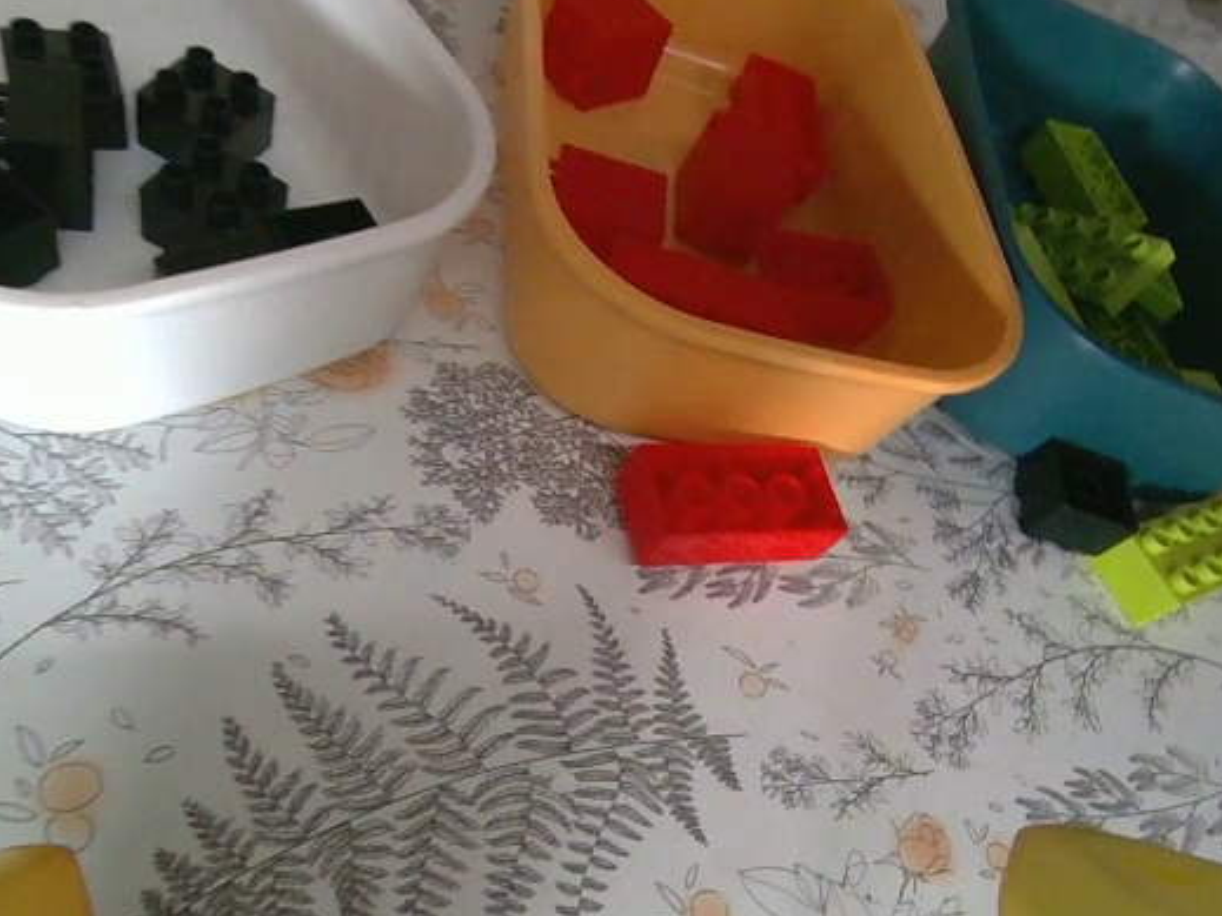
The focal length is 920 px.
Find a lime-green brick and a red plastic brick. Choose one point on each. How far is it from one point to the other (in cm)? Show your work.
Lime-green brick: at (1194, 552), depth ≈ 32.9 cm
Red plastic brick: at (702, 505), depth ≈ 27.1 cm
Gap in the image plane ≈ 19.1 cm
Depth gap = 32.9 − 27.1 = 5.8 cm
Total distance = √(gap in the image plane² + depth gap²) = √(19.1² + 5.8²) = 20.0 cm
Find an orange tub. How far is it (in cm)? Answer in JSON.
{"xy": [629, 363], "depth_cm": 26.0}
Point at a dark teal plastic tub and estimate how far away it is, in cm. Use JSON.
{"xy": [1023, 57], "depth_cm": 43.7}
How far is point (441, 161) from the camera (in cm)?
26.4
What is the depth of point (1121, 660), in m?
0.320
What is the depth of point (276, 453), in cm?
25.8
